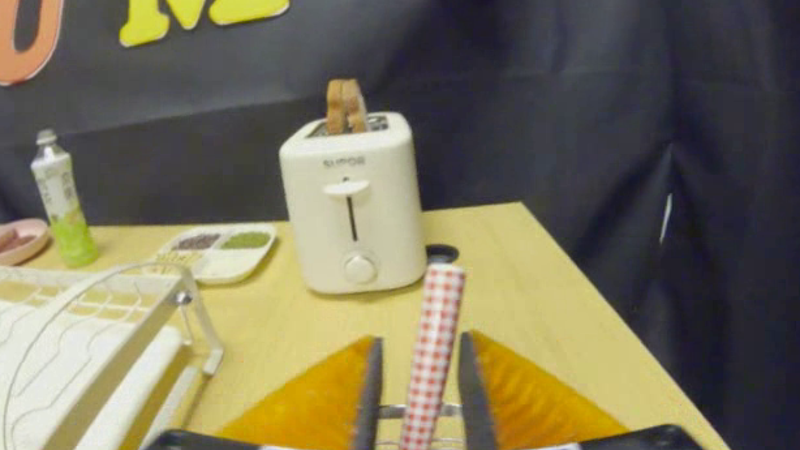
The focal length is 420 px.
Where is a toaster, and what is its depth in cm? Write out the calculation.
Location: (349, 172)
Endpoints: (287, 213), (418, 196)
Apparent size = √((418 - 287)² + (213 - 196)²) = 132 px
Real size ≈ 12.1 cm
Depth = focal length · real size / apparent size = 420 · 12.1 / 132 = 38.5 cm
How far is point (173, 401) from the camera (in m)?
0.205
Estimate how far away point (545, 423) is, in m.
0.082
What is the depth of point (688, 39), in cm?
61.0
